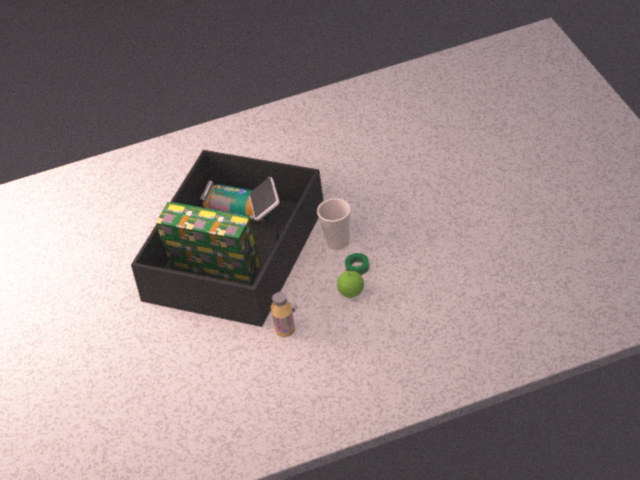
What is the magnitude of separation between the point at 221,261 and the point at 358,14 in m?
2.350

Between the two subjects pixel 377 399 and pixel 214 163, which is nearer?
pixel 377 399

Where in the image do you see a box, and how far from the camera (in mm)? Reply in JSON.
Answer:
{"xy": [209, 243], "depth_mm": 3086}

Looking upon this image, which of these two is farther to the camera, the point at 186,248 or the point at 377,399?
the point at 186,248

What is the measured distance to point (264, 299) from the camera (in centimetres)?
304.8

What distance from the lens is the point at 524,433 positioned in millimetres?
3788

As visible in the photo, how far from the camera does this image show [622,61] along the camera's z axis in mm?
4899

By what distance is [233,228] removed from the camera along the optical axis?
305.2 cm

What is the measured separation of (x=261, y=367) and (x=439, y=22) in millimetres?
2510

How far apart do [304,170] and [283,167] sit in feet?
0.175

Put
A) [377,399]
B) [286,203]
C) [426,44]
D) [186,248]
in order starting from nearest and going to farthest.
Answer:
1. [377,399]
2. [186,248]
3. [286,203]
4. [426,44]

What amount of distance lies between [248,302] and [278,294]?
0.076 meters

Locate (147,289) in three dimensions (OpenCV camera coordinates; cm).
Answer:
(-38.7, 11.1, 311.9)

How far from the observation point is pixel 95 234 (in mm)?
3337

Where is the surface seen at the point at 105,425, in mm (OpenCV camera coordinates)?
(-449, 388, 2912)

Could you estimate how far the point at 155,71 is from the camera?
5137mm

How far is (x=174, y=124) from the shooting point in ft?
16.085

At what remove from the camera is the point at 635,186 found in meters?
3.265
